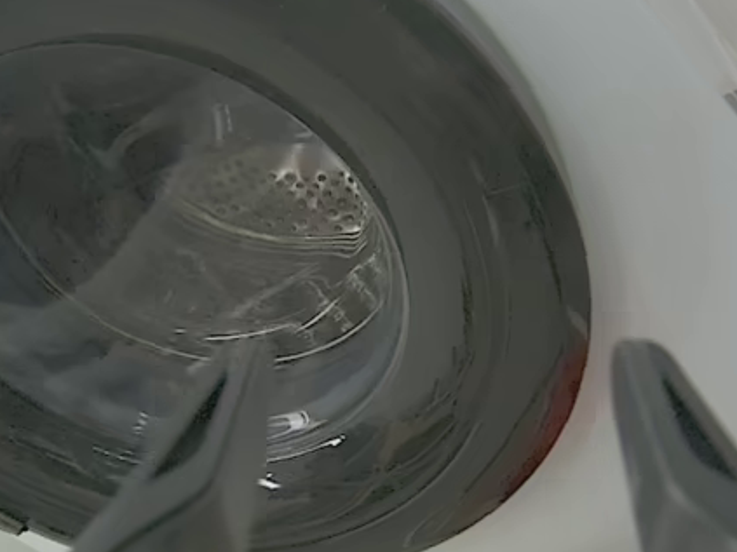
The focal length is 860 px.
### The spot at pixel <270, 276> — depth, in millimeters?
572mm

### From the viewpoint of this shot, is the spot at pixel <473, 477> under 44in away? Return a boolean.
True

